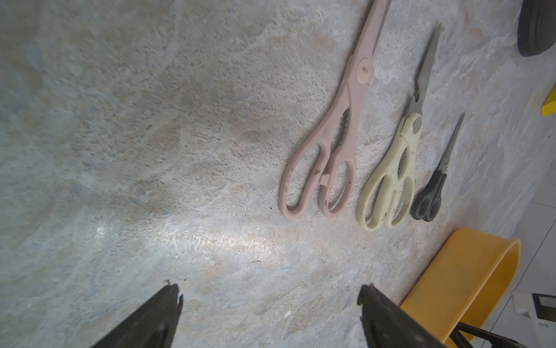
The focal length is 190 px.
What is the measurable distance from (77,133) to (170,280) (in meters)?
0.10

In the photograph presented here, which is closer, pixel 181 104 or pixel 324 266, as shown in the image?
pixel 181 104

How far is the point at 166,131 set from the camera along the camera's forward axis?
0.11m

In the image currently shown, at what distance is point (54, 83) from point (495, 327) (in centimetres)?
93.8

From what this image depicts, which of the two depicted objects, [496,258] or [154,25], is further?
[496,258]

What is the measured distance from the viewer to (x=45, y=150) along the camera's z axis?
0.09 meters

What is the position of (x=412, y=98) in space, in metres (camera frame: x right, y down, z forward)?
(0.139, -0.077, 0.191)

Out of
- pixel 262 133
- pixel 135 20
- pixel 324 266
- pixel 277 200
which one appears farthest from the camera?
pixel 324 266

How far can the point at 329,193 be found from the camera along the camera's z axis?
0.17 meters

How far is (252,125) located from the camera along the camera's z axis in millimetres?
134

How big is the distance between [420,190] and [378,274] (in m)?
0.12

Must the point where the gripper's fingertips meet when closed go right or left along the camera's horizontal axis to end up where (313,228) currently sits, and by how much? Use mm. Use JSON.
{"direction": "right", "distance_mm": 41}

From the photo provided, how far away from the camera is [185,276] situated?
14.3 cm

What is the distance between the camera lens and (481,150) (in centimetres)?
29.7

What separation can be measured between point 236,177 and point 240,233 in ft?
0.14

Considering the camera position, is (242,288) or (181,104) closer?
(181,104)

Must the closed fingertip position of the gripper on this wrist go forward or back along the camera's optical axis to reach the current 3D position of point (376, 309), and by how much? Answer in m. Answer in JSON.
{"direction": "back", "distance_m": 0.017}

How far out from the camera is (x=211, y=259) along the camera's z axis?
148 mm

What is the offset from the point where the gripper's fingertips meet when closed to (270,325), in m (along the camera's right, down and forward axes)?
(0.000, 0.086, 0.103)

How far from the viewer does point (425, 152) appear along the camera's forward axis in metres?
0.23

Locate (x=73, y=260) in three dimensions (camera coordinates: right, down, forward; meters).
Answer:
(-0.113, 0.041, 0.111)

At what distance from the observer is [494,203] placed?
15.40 inches

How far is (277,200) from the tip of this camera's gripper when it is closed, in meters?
0.07

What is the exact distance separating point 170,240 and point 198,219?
0.073ft

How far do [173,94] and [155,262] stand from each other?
0.10 meters

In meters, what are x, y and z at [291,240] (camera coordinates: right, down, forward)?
(0.018, 0.050, 0.179)

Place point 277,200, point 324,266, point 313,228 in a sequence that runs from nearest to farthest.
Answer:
point 277,200, point 313,228, point 324,266
